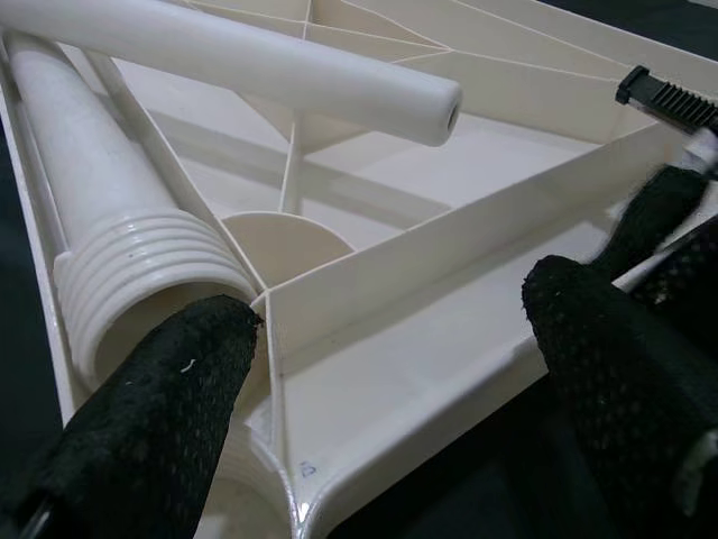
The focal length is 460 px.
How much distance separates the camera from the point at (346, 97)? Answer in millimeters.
roughly 170 mm
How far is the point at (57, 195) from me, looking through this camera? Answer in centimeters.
roughly 13.4 cm
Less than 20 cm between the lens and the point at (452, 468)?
yes
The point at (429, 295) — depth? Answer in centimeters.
roughly 16.5 cm
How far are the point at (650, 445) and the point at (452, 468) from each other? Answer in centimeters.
roughly 7.2 cm
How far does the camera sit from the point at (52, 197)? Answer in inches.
roughly 6.0 in
